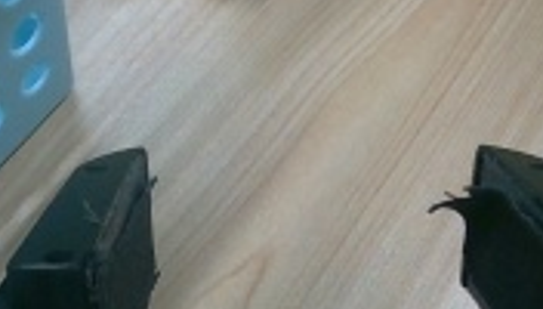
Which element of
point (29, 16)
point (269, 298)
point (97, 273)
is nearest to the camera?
point (97, 273)

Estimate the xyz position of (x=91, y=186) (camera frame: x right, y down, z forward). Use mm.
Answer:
(-26, 5, 94)

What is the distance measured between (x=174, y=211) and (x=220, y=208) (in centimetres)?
1.1

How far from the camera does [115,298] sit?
8.2cm

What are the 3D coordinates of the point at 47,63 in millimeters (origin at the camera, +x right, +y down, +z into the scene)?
(-51, -20, 153)

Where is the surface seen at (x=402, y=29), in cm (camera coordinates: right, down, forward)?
(3.9, -3.6, 20.2)

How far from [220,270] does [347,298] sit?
31 millimetres

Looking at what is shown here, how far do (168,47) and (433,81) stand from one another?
2.98 inches

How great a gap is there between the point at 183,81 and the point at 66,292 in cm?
11.3

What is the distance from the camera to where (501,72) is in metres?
0.200

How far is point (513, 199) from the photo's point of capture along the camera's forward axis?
9.3 cm

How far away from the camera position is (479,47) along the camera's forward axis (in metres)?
0.203

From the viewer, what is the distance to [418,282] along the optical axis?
0.543 feet

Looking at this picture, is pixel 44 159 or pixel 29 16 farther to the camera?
pixel 44 159

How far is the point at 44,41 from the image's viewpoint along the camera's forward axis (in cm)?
14.6

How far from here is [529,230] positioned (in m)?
0.088

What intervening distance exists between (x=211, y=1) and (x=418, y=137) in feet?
0.230

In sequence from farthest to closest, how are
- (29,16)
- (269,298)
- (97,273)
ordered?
(269,298), (29,16), (97,273)

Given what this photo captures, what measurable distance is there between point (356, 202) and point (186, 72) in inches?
2.26

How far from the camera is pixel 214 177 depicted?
0.170 meters

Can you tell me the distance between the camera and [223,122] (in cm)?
17.8

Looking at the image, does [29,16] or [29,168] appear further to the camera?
[29,168]

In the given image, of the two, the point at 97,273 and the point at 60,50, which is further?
the point at 60,50
